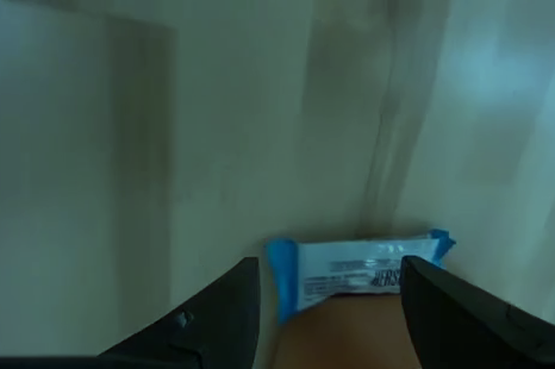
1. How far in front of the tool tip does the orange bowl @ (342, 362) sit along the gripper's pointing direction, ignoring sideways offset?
2.1 cm
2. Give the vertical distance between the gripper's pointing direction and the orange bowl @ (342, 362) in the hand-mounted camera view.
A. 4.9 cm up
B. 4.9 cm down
B.
